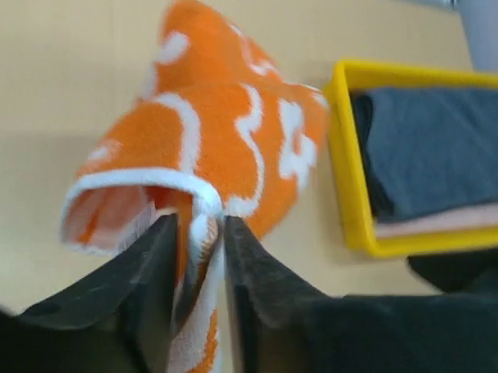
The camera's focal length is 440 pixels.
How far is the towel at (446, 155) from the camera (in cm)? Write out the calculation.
True size ≈ 16.6 cm
Endpoints: (433, 88), (456, 207)
Size in the image = √((456 − 433)² + (207 − 88)²) = 121 px
Distance from the camera = focal length × true size ÷ size in the image = 440 × 16.6 ÷ 121 = 60.4 cm
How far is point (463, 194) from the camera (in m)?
0.582
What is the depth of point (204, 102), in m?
0.174
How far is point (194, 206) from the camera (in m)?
0.144
